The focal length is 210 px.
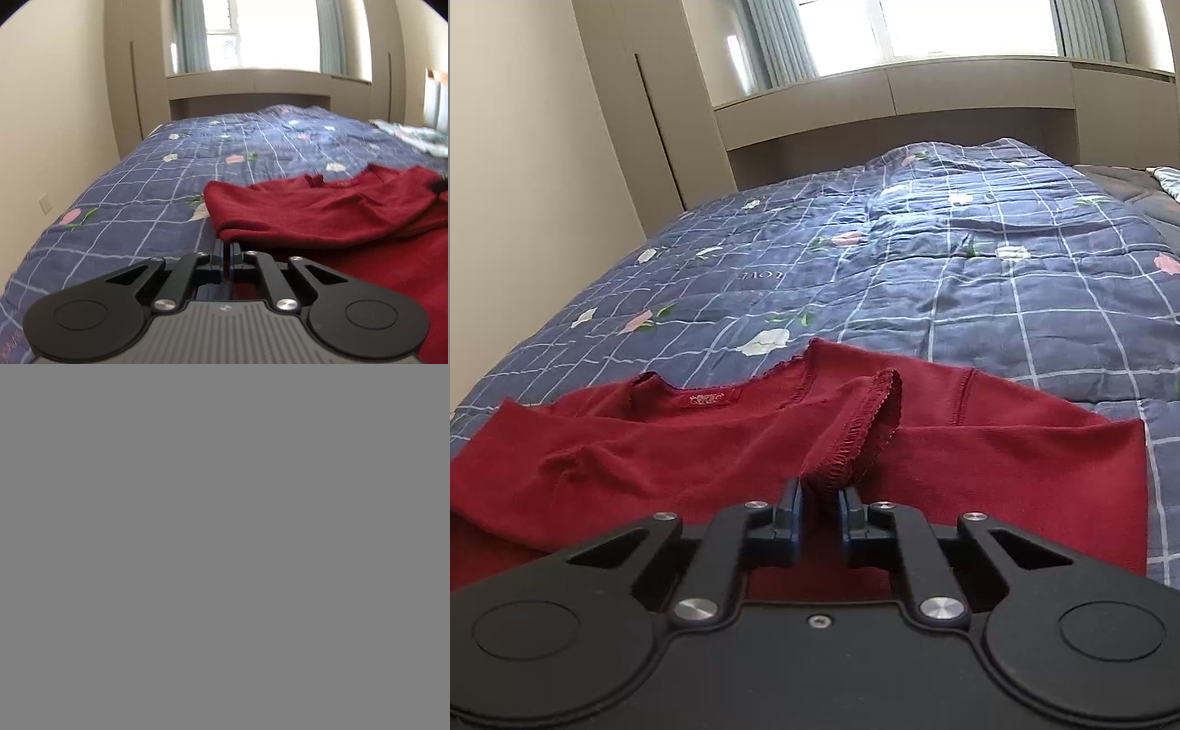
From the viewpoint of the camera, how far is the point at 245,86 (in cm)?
149.7

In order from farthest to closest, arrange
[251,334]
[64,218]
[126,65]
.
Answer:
[126,65] > [64,218] > [251,334]

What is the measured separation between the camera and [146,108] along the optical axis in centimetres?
153.1

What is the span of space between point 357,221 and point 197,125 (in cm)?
82.2

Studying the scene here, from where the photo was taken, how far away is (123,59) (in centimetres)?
130.9

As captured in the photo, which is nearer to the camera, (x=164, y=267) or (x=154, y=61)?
(x=164, y=267)

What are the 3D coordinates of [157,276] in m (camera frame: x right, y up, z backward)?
(-0.030, -0.036, -0.081)

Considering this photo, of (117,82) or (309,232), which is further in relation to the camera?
(117,82)

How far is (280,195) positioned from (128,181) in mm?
290

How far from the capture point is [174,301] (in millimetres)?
61

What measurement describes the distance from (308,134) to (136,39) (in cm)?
158.7

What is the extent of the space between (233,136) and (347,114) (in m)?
1.51

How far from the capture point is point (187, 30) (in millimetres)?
1559

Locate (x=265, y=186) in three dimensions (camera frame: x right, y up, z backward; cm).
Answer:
(5.9, 1.0, -31.1)

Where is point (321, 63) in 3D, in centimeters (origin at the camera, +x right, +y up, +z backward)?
(100.6, 137.9, -173.3)

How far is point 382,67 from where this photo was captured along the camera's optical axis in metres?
1.30

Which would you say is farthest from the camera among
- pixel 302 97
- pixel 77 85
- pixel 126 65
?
pixel 302 97

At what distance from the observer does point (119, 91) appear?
1.44m

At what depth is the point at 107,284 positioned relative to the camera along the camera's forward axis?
6.4 centimetres

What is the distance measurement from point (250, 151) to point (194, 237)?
32.4 centimetres

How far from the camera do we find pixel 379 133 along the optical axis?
631 mm

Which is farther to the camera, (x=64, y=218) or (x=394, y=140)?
(x=394, y=140)

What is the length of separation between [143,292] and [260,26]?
8.151 feet
